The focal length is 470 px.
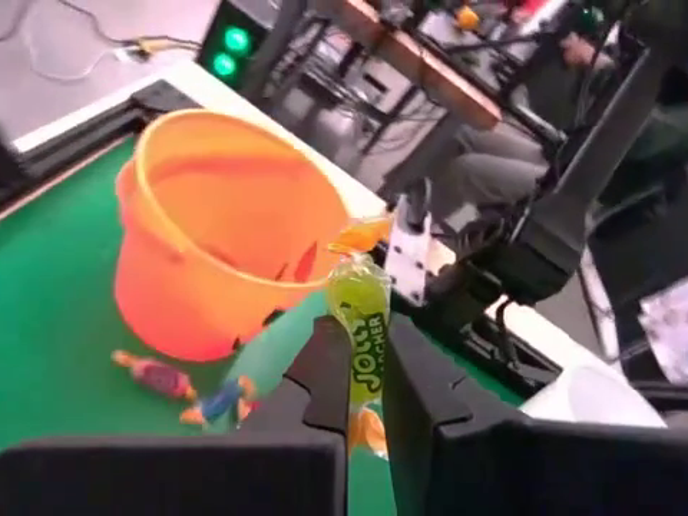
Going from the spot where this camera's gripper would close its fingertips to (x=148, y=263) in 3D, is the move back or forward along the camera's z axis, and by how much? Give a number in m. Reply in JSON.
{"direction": "forward", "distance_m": 0.139}

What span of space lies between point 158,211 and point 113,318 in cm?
11.5

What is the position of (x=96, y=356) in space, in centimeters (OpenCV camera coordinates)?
(-15.3, 6.1, 27.8)

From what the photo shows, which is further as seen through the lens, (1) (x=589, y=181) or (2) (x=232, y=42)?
(2) (x=232, y=42)

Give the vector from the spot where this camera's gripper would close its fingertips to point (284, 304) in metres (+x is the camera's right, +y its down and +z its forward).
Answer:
(-0.039, 0.007, 0.155)

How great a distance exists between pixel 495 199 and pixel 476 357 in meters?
1.55

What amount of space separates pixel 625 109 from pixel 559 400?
9.90 inches

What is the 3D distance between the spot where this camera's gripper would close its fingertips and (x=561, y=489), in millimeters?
74

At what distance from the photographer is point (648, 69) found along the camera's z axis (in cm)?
39.8

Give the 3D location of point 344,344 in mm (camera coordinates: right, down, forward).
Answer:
(0, 17, 89)

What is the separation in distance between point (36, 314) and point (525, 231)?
0.38 m

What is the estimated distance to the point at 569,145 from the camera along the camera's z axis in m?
0.43

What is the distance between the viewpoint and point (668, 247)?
9.879ft

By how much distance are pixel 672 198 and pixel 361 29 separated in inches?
54.19

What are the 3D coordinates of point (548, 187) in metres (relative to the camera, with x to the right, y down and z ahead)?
(0.183, -0.064, 0.428)

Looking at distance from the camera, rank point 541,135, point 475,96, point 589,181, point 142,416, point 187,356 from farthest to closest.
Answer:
point 541,135
point 475,96
point 589,181
point 187,356
point 142,416

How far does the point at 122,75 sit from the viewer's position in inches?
73.95

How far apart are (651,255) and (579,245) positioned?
321.6 cm

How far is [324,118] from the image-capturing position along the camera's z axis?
2.42 m

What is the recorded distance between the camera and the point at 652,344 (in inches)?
104.26

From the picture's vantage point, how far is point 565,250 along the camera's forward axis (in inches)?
16.25

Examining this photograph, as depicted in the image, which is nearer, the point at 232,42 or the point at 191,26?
the point at 232,42

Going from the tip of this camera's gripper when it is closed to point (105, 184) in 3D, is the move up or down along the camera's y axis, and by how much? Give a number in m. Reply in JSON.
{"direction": "up", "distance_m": 0.080}

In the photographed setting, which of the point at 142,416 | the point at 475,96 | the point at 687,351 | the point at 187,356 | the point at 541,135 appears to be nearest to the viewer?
the point at 142,416

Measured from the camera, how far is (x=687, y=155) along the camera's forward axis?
170.7cm

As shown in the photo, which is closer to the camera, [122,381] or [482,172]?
[122,381]

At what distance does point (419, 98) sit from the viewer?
2.56m
